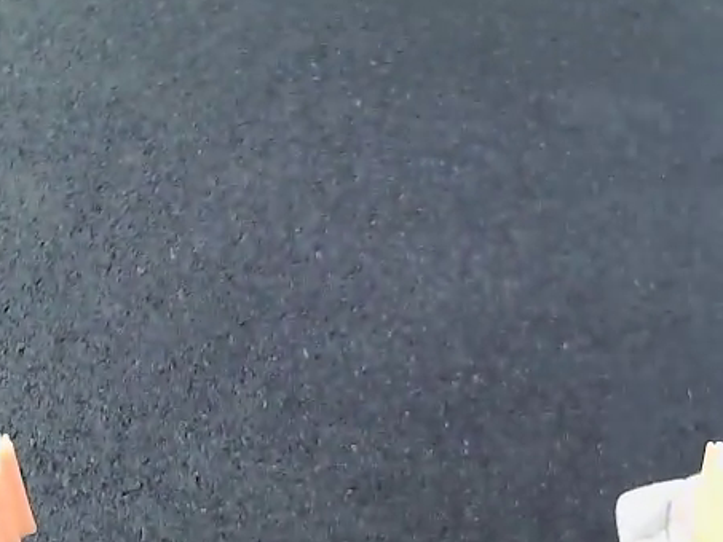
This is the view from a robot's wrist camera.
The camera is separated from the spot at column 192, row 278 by 23.9 centimeters.
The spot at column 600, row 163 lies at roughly 27.3 centimeters from the camera.
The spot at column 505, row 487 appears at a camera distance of 21.8 centimeters.
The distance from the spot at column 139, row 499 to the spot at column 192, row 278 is 6.4 centimeters.
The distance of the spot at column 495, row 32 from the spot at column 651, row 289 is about 10.9 centimeters.
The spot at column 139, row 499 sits 20.8 centimeters from the camera.
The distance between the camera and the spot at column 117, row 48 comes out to 27.9 centimeters.
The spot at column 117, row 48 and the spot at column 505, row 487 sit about 18.8 centimeters from each other.
